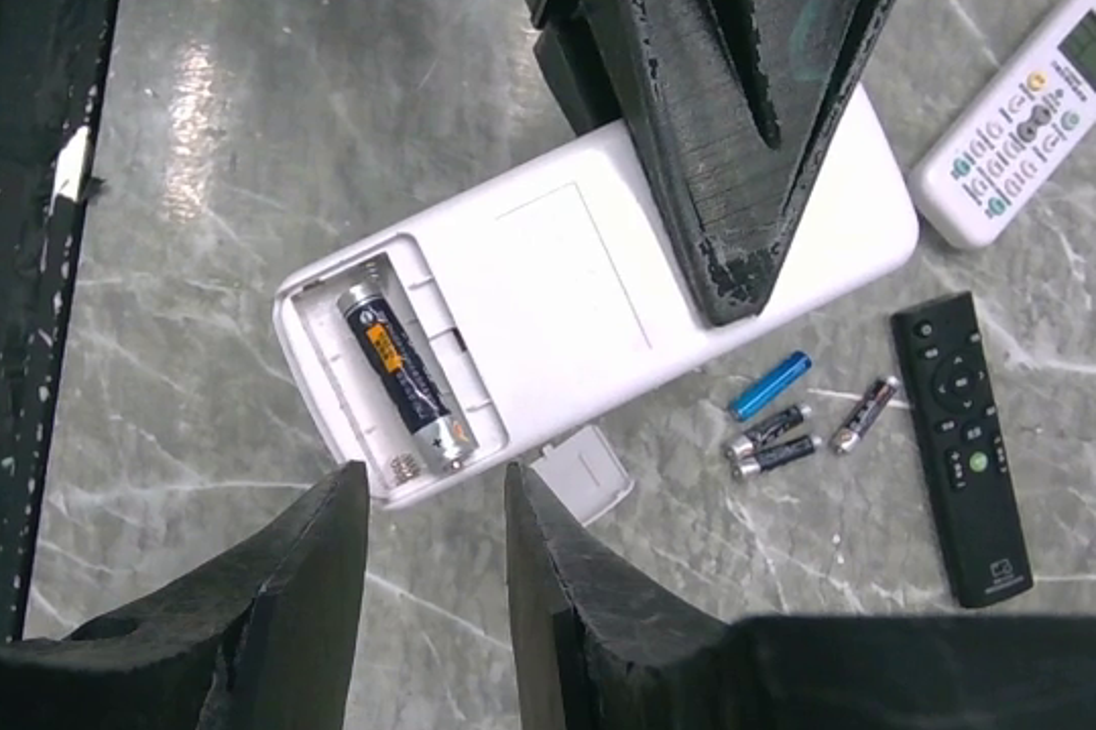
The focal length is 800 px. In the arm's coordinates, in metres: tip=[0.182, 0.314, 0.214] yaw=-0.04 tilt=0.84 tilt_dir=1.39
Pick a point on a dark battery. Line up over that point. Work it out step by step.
Dark battery: at (379, 332)
Where the gripper would land: (423, 474)
Gap right in the image ≈ -0.009 m
Gap up in the image ≈ 0.029 m
Image right, in the arm's axes = (cos(yaw), sin(yaw)) = (cos(-0.04), sin(-0.04)) = (0.999, -0.040)
Image up, in the arm's axes = (-sin(yaw), cos(yaw)) = (0.040, 0.999)
Move = gap right × image right + gap up × image up = -0.009 × (0.999, -0.040) + 0.029 × (0.040, 0.999) = (-0.008, 0.029) m
Goal = tip + move = (0.182, 0.314) + (-0.008, 0.029) = (0.174, 0.343) m
Length of the move = √((-0.008)² + 0.029²) = 0.030 m
Lined up before the move (within 0.02 m)? 0.030 ≥ 0.02, so no
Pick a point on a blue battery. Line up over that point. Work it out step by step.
Blue battery: at (792, 371)
Where the gripper would land: (423, 474)
Gap right in the image ≈ 0.187 m
Gap up in the image ≈ 0.017 m
Image right, in the arm's axes = (cos(yaw), sin(yaw)) = (cos(-0.04), sin(-0.04)) = (0.999, -0.040)
Image up, in the arm's axes = (-sin(yaw), cos(yaw)) = (0.040, 0.999)
Move = gap right × image right + gap up × image up = 0.187 × (0.999, -0.040) + 0.017 × (0.040, 0.999) = (0.187, 0.010) m
Goal = tip + move = (0.182, 0.314) + (0.187, 0.010) = (0.369, 0.324) m
Length of the move = √(0.187² + 0.010²) = 0.187 m
Lined up before the move (within 0.02 m)? 0.187 ≥ 0.02, so no
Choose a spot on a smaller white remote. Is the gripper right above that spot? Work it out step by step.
Smaller white remote: at (1036, 112)
Where the gripper would land: (423, 474)
Gap right in the image ≈ 0.296 m
Gap up in the image ≈ 0.135 m
Image right, in the arm's axes = (cos(yaw), sin(yaw)) = (cos(-0.04), sin(-0.04)) = (0.999, -0.040)
Image up, in the arm's axes = (-sin(yaw), cos(yaw)) = (0.040, 0.999)
Move = gap right × image right + gap up × image up = 0.296 × (0.999, -0.040) + 0.135 × (0.040, 0.999) = (0.301, 0.123) m
Goal = tip + move = (0.182, 0.314) + (0.301, 0.123) = (0.483, 0.437) m
Length of the move = √(0.301² + 0.123²) = 0.325 m
Lined up (within 0.02 m)? 0.325 ≥ 0.02, so no
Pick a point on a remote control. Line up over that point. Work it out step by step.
Remote control: at (940, 340)
Where the gripper would land: (423, 474)
Gap right in the image ≈ 0.261 m
Gap up in the image ≈ 0.031 m
Image right, in the arm's axes = (cos(yaw), sin(yaw)) = (cos(-0.04), sin(-0.04)) = (0.999, -0.040)
Image up, in the arm's axes = (-sin(yaw), cos(yaw)) = (0.040, 0.999)
Move = gap right × image right + gap up × image up = 0.261 × (0.999, -0.040) + 0.031 × (0.040, 0.999) = (0.262, 0.021) m
Goal = tip + move = (0.182, 0.314) + (0.262, 0.021) = (0.444, 0.335) m
Length of the move = √(0.262² + 0.021²) = 0.263 m
Lined up before the move (within 0.02 m)? 0.263 ≥ 0.02, so no
